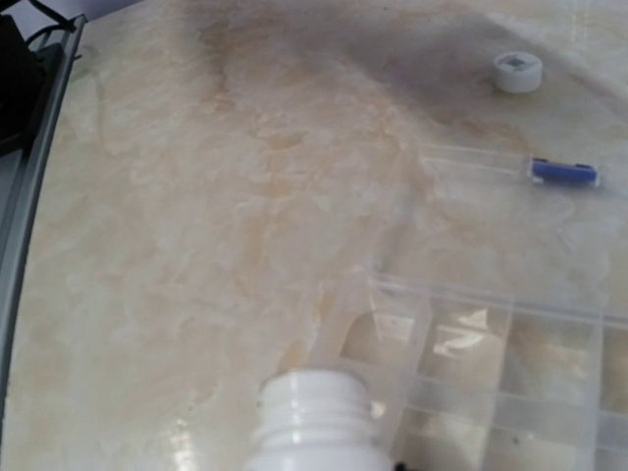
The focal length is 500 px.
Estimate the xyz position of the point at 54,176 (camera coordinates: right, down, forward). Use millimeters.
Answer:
(-151, -35, 276)

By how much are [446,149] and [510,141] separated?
0.03 m

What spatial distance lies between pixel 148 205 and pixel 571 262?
0.18 m

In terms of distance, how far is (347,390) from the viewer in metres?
0.09

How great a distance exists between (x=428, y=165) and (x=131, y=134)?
0.586 feet

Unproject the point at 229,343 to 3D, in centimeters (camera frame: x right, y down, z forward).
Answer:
(-2.7, 3.7, 16.7)

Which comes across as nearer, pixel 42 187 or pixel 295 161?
pixel 295 161

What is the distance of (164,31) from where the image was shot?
0.42m

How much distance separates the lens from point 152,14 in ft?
1.54

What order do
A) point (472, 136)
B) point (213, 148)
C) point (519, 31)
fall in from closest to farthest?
point (472, 136), point (213, 148), point (519, 31)

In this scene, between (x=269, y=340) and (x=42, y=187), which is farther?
(x=42, y=187)

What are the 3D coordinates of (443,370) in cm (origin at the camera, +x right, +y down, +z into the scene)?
(4.0, 4.0, 14.3)

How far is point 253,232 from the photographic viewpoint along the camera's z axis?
0.20 meters

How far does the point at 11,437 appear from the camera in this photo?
0.15 meters

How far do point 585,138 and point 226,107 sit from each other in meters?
0.19

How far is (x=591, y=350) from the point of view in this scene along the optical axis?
136 millimetres

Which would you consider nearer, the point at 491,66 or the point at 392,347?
the point at 392,347

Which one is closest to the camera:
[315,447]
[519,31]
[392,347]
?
[315,447]

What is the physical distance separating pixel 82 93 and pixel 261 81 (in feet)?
0.51

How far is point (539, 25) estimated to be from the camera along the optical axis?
288 millimetres

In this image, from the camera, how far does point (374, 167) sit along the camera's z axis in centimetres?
21.8

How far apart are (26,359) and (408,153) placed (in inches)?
7.22

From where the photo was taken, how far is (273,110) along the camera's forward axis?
0.891 ft
